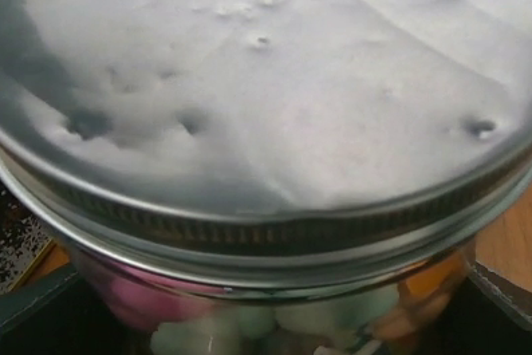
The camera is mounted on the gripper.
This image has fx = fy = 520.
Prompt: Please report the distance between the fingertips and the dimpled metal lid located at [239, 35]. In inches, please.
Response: 3.7 inches

